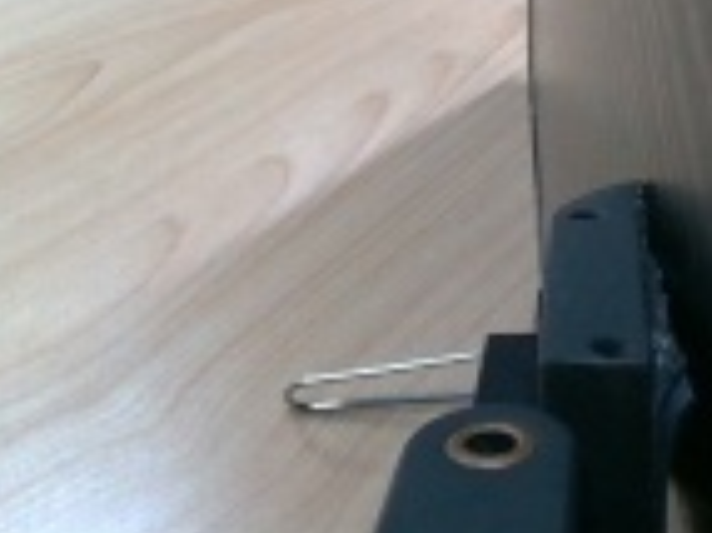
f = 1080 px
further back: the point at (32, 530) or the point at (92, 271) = the point at (92, 271)
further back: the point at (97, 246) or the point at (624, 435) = the point at (97, 246)
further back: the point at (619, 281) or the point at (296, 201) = the point at (296, 201)
